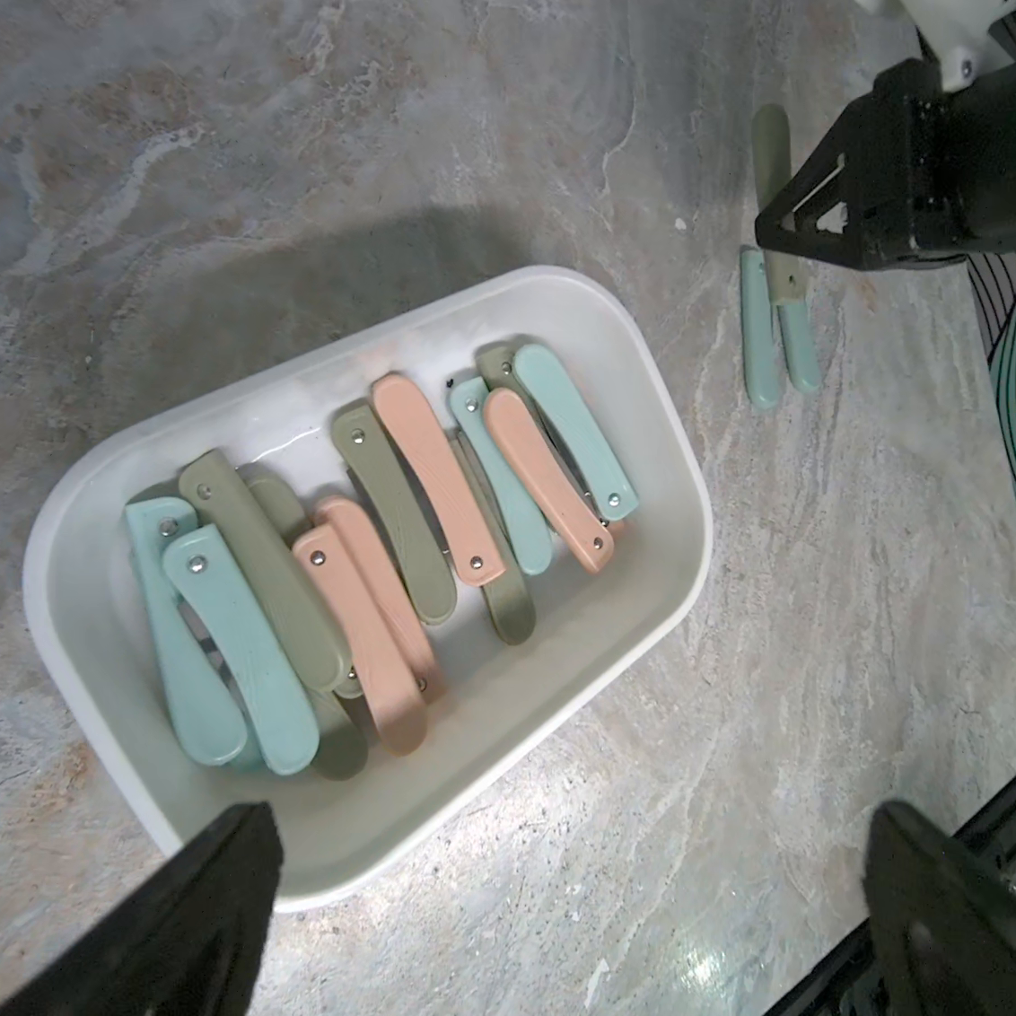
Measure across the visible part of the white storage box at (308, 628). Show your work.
Actual span ≈ 24.7 cm
Edge pixels: (84, 732), (691, 451)
Span in the image = √((691 − 84)² + (732 − 451)²) = 669 px
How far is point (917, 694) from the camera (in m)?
0.457
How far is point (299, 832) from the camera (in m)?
0.229
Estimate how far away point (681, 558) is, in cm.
29.5
